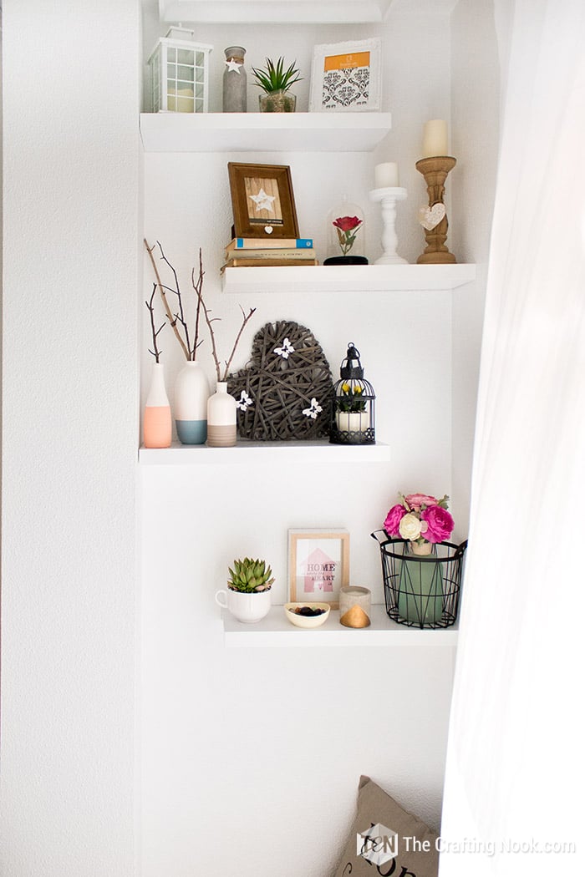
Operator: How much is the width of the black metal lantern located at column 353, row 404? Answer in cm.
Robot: roughly 10 cm
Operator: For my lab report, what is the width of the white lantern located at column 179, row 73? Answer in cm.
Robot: 14 cm, roughly.
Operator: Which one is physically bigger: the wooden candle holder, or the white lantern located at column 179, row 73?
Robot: Larger one: the wooden candle holder.
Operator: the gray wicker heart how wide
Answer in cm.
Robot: The gray wicker heart: about 27 cm.
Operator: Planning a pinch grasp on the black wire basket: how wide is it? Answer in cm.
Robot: 25 cm
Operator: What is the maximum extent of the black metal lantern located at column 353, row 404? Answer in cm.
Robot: It comes to about 25 cm.
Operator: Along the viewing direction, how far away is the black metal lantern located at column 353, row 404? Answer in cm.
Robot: Its depth is about 243 cm.
